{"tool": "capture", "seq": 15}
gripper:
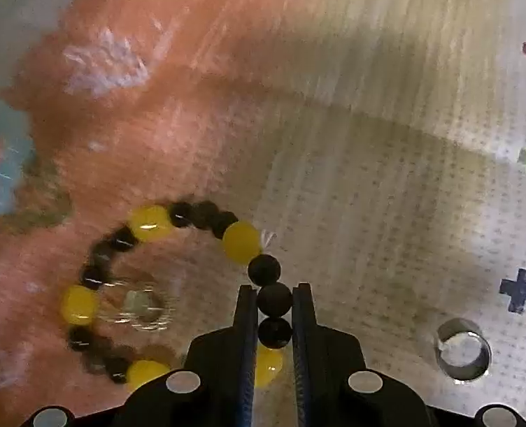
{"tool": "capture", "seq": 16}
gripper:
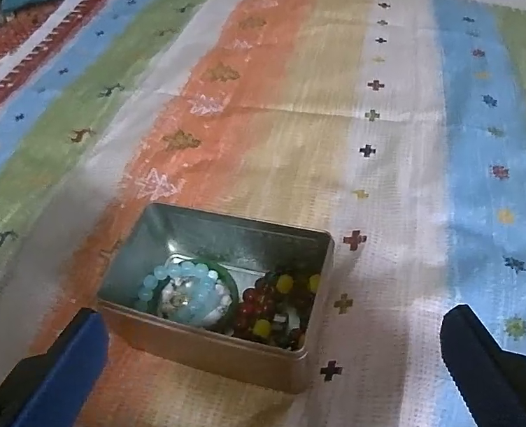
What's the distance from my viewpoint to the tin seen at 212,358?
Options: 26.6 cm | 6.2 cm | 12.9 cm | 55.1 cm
26.6 cm

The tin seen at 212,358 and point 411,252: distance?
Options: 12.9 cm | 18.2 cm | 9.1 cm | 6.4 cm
18.2 cm

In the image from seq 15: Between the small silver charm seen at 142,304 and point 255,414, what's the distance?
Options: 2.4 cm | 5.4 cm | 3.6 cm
5.4 cm

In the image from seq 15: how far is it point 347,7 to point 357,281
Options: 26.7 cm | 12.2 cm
12.2 cm

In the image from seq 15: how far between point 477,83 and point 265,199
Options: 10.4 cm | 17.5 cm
10.4 cm

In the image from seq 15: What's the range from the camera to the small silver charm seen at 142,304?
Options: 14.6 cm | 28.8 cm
14.6 cm

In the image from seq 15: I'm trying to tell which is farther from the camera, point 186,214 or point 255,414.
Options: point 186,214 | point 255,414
point 186,214

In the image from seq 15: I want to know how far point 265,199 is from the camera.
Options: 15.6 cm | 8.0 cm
15.6 cm

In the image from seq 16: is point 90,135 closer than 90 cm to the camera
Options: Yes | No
Yes

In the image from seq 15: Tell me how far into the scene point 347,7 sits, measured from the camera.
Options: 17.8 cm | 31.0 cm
17.8 cm

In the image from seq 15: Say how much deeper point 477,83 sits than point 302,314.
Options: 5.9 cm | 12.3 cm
5.9 cm

